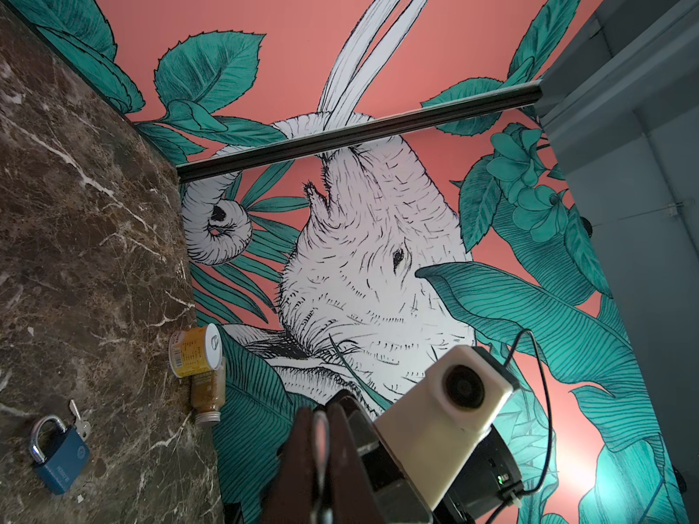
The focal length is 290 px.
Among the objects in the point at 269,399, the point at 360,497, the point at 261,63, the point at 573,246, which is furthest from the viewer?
the point at 573,246

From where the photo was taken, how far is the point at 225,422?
647mm

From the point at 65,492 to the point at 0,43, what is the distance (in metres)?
0.41

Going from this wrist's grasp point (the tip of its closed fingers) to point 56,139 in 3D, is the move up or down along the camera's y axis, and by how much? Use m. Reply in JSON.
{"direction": "up", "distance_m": 0.183}

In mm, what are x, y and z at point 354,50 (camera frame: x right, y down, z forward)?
(6, -368, 539)

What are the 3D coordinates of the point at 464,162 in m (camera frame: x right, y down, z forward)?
(0.291, -0.244, 0.793)

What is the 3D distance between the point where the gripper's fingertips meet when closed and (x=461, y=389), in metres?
0.10

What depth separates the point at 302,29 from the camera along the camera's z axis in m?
0.47

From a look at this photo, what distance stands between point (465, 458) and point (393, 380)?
0.55m

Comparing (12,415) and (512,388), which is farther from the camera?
(12,415)

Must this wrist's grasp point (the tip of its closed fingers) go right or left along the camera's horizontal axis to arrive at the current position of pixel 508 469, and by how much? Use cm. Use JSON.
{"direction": "right", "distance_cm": 12.1}

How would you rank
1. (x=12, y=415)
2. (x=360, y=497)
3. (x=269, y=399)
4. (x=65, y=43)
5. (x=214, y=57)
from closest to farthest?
(x=360, y=497)
(x=12, y=415)
(x=65, y=43)
(x=214, y=57)
(x=269, y=399)

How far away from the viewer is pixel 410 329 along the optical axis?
2.348 feet

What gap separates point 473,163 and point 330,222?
40.1 centimetres

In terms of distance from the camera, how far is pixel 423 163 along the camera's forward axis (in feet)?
2.57

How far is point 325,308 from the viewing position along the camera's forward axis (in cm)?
70.6

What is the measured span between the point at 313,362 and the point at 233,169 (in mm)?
488

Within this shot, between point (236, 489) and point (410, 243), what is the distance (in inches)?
25.69

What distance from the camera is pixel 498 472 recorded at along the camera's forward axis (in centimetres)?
22.4

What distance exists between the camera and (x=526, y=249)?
0.77 m

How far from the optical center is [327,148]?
0.75m

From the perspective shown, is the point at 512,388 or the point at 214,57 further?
the point at 214,57

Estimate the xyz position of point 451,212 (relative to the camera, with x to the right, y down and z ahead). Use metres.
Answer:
(0.250, -0.117, 0.768)

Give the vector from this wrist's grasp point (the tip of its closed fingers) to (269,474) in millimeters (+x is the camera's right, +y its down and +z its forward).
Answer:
(-168, 386, 548)

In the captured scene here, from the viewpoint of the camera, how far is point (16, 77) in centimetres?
26.4

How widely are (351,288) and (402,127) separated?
1.354 feet

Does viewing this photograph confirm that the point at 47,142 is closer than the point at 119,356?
Yes
